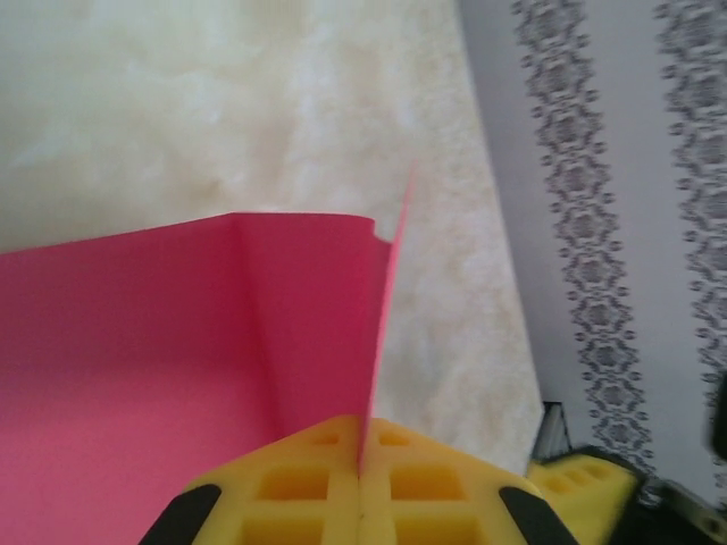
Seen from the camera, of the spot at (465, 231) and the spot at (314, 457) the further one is the spot at (465, 231).
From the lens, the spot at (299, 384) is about 198 mm away.
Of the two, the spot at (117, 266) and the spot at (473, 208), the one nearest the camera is the spot at (117, 266).
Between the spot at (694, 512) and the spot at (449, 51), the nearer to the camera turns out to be the spot at (694, 512).
